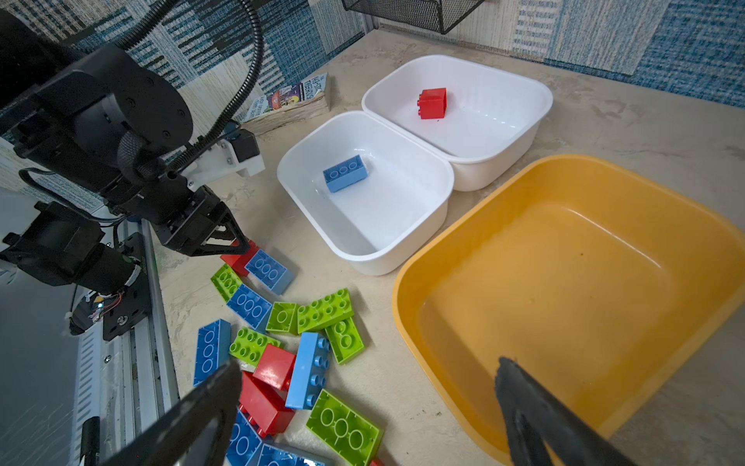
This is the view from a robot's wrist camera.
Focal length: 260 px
1. How wide must the gripper open to fit around the blue brick at column 311, row 361, in cm?
3.1 centimeters or so.
2. farther from camera: the yellow tub at column 586, row 277 or the white tub at column 482, row 136?
The white tub sits farther back.
3. real length of the green brick at column 327, row 311, in cm?
Roughly 6.4 centimeters at its longest.
4. Give your best guess for how wide the green brick at column 327, row 311 is. Measure in cm.
Around 3.2 centimeters, I'd say.
5. From the camera, how far is the green brick at column 327, row 311, in cm?
It's about 28.9 centimeters away.
6. What's the spatial distance between the white tub at column 482, row 136 and the blue brick at column 311, row 361, in cm?
Estimated: 36.2 centimeters.
7. How far does the yellow tub at column 586, row 277 sit from the green brick at column 327, row 311, in cm?
approx 26.3 centimeters
